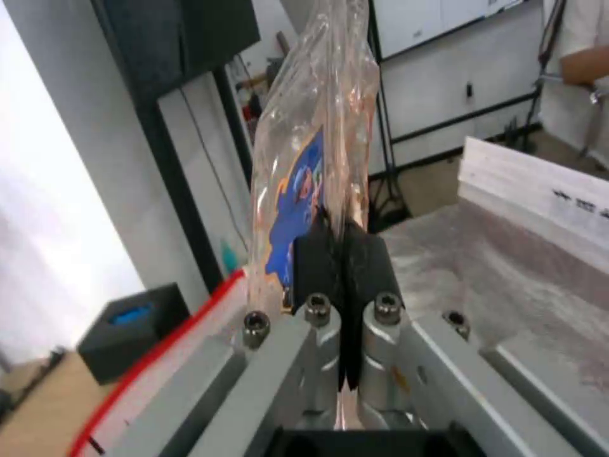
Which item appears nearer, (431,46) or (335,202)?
(335,202)

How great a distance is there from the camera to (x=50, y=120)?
2.018 ft

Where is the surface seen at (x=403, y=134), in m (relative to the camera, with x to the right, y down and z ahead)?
(0.944, -0.684, 2.959)

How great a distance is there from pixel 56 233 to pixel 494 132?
3.29m

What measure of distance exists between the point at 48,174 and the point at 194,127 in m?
0.44

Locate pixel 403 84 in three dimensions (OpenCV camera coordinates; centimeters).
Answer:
(91.5, -101.2, 284.4)

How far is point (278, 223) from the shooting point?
0.511 feet

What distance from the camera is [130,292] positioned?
776 millimetres

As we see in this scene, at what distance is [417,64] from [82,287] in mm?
2826

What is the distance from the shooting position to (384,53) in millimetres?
2601

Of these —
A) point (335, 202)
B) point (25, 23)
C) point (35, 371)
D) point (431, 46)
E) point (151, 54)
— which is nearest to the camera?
point (335, 202)

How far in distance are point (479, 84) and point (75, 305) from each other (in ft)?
10.51

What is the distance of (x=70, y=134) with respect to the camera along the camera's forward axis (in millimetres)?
629

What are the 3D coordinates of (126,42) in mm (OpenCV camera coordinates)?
(-374, -295, 641)

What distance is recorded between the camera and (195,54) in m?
0.85

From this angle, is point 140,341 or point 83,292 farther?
point 83,292

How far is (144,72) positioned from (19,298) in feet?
1.95

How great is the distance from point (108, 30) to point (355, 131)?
685 millimetres

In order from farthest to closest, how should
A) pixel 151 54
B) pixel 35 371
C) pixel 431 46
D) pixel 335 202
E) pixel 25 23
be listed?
pixel 431 46 → pixel 35 371 → pixel 151 54 → pixel 25 23 → pixel 335 202

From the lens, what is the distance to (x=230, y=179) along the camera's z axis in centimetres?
122.9

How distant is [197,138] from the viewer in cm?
103.5

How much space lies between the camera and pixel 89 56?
2.251ft
